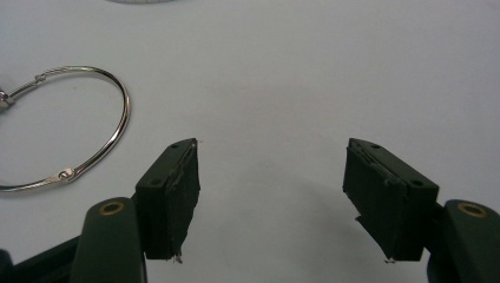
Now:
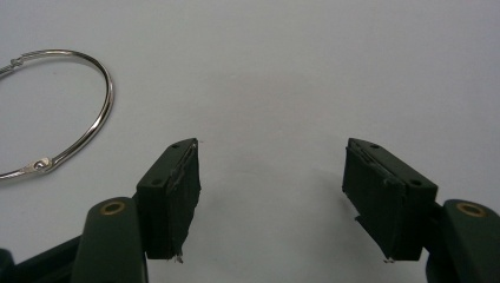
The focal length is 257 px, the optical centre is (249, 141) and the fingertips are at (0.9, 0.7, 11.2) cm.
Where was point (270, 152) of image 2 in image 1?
[275, 160]
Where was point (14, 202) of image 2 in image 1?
[40, 210]
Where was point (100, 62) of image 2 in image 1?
[117, 77]
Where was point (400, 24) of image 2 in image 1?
[402, 40]
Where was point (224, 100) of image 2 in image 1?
[233, 112]
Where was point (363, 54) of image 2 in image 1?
[367, 68]
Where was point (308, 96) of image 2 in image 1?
[313, 107]
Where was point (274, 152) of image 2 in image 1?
[278, 160]
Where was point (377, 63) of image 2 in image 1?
[380, 76]
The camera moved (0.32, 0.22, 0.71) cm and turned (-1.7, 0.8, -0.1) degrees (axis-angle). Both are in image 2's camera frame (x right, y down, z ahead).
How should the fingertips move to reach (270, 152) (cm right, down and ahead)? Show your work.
In image 1: (275, 160)
Lens distortion: small
With the camera's turn undone = (275, 160) rotated by (1.7, -0.8, 0.1) degrees = (271, 152)
Shift in x = 271 − 270 = 1 px, too small to triangulate
Depth ≈ 12.6 cm
Right of the camera = (x − centre x) × depth / focal length = (270 − 249) × 12.6 / 257 = 1.0 cm
Down from the camera = (y − centre y) × depth / focal length = (152 − 141) × 12.6 / 257 = 0.5 cm
Offset = (right, down, depth) − fingertips = (1.0, 0.5, 12.6) − (0.9, 0.7, 11.2) = (0.1, -0.2, 1.4) cm
Between the fingers? maybe
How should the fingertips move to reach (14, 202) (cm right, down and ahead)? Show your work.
In image 1: (40, 210)
Lens distortion: small
With the camera's turn undone = (40, 210) rotated by (1.7, -0.8, 0.1) degrees = (35, 202)
Shift in x = 35 − 14 = 21 px
Pixels from centre = 35 − 249 = -214 px
Depth = (focal length × move right − pixels from centre × move ahead) / shift = (257 × 0.32 − (-214) × 0.71) / 21 = (82.24 − (-151.94)) / 21 = 234.18 / 21 = 11.2 cm
Right of the camera = (x − centre x) × depth / focal length = (14 − 249) × 11.2 / 257 = -10.2 cm
Down from the camera = (y − centre y) × depth / focal length = (202 − 141) × 11.2 / 257 = 2.7 cm
Offset = (right, down, depth) − fingertips = (-10.2, 2.7, 11.2) − (0.9, 0.7, 11.2) = (-11.1, 2.0, 0.0) cm
Between the fingers? no
